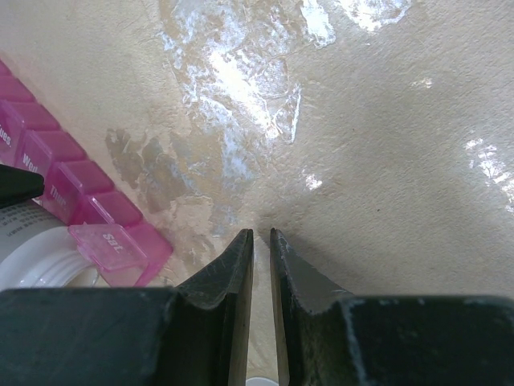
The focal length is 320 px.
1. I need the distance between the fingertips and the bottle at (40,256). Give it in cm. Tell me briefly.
Distance is 10.4 cm.
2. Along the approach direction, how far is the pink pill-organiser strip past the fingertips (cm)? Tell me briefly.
3.2 cm ahead.
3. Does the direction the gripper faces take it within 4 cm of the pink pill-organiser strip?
Nope.
